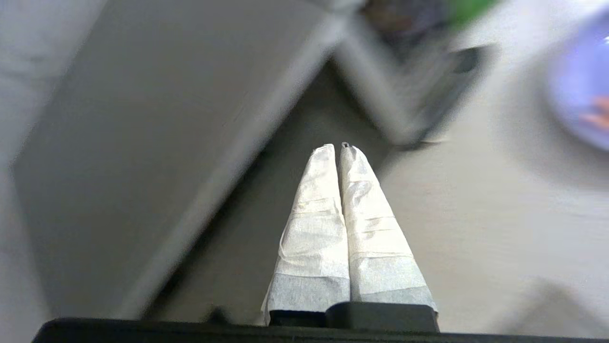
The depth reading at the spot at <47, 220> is three hundred sixty-two millimetres.
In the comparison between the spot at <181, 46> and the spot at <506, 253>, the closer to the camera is the spot at <181, 46>.
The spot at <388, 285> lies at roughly seventy-two millimetres from the camera.
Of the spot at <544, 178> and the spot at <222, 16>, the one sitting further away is the spot at <544, 178>.
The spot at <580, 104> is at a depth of three hundred sixty-three millimetres.
